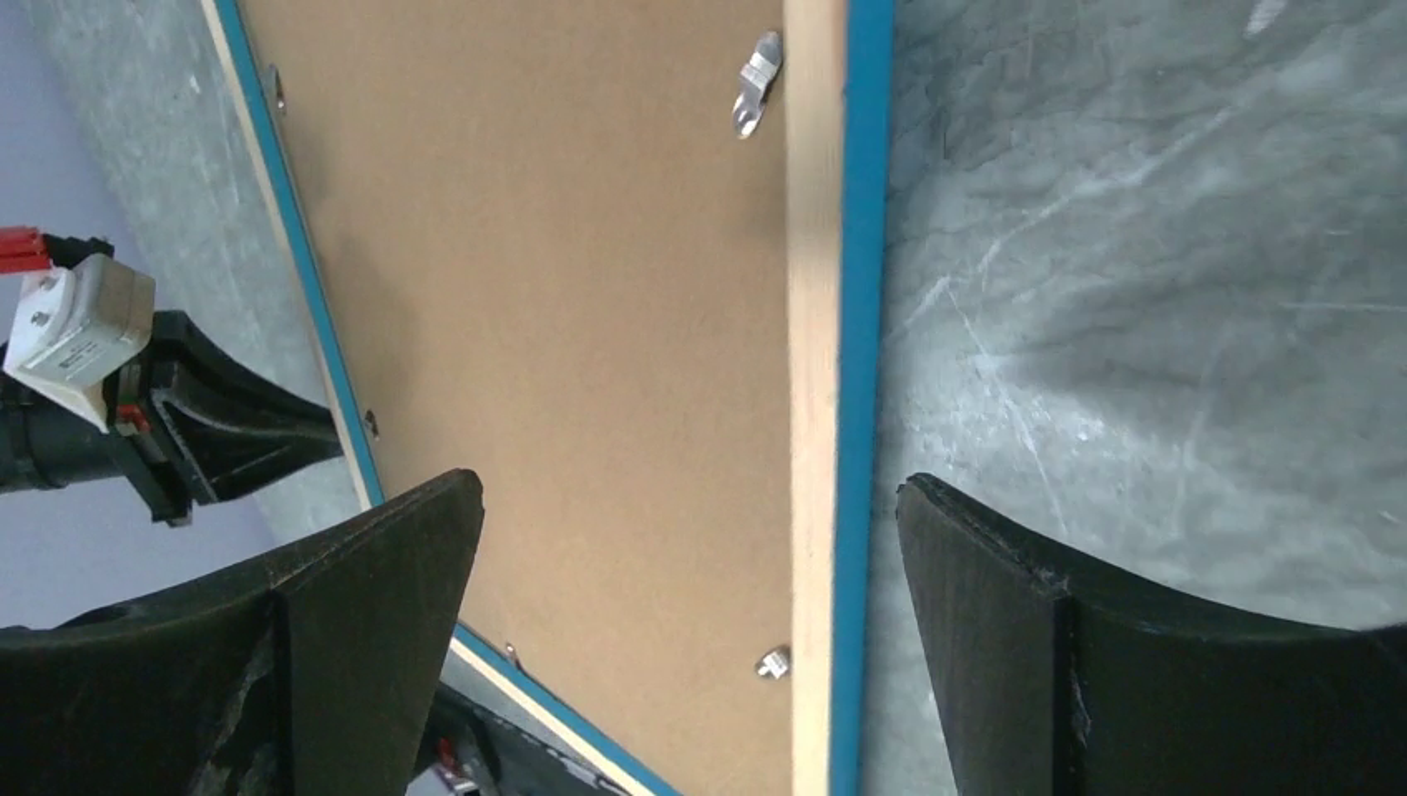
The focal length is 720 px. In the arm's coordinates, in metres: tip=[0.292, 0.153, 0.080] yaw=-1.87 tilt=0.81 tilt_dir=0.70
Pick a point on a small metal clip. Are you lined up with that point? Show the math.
Small metal clip: at (764, 65)
Going straight down, the gripper lands at: (828, 399)
Error right in the image ≈ -0.028 m
Error up in the image ≈ 0.077 m
Image right, in the arm's axes = (cos(yaw), sin(yaw)) = (cos(-1.87), sin(-1.87)) = (-0.295, -0.956)
Image up, in the arm's axes = (-sin(yaw), cos(yaw)) = (0.956, -0.295)
Move = error right × image right + error up × image up = -0.028 × (-0.295, -0.956) + 0.077 × (0.956, -0.295) = (0.082, 0.004) m
Goal = tip + move = (0.292, 0.153) + (0.082, 0.004) = (0.374, 0.157) m
Length of the move = √(0.082² + 0.004²) = 0.082 m
Lined up (within 0.02 m)? 0.082 ≥ 0.02, so no
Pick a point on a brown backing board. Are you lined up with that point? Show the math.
Brown backing board: at (545, 206)
Going straight down, the gripper lands at: (828, 399)
Error right in the image ≈ -0.119 m
Error up in the image ≈ 0.031 m
Image right, in the arm's axes = (cos(yaw), sin(yaw)) = (cos(-1.87), sin(-1.87)) = (-0.295, -0.956)
Image up, in the arm's axes = (-sin(yaw), cos(yaw)) = (0.956, -0.295)
Move = error right × image right + error up × image up = -0.119 × (-0.295, -0.956) + 0.031 × (0.956, -0.295) = (0.065, 0.105) m
Goal = tip + move = (0.292, 0.153) + (0.065, 0.105) = (0.357, 0.258) m
Length of the move = √(0.065² + 0.105²) = 0.123 m
Lined up (within 0.02 m)? 0.123 ≥ 0.02, so no
